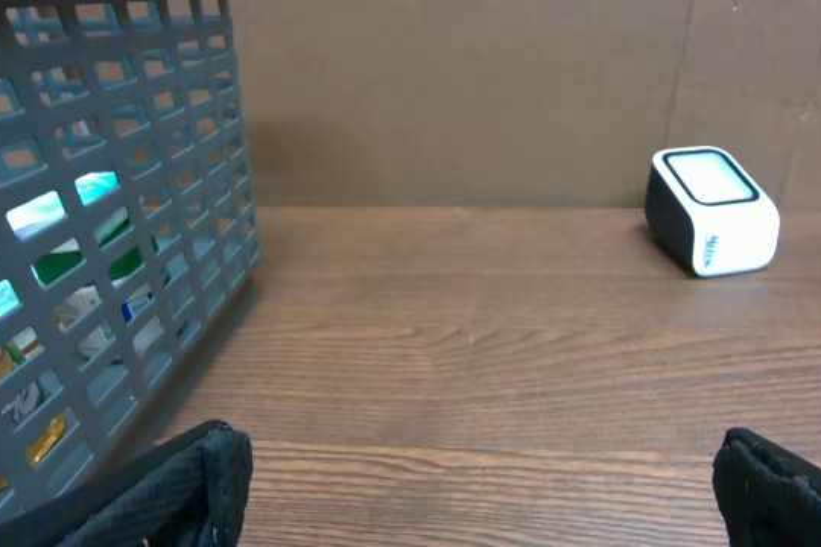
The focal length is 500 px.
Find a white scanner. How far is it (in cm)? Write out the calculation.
Position in the image: (715, 210)
Edge pixels: (645, 211), (777, 211)
Apparent size = 777 − 645 = 132 px
Actual size ≈ 12.3 cm
Depth = focal length × actual size ÷ apparent size = 500 × 12.3 ÷ 132 = 46.6 cm
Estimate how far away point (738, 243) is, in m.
0.45
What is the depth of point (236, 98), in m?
0.36
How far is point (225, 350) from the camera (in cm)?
38.7
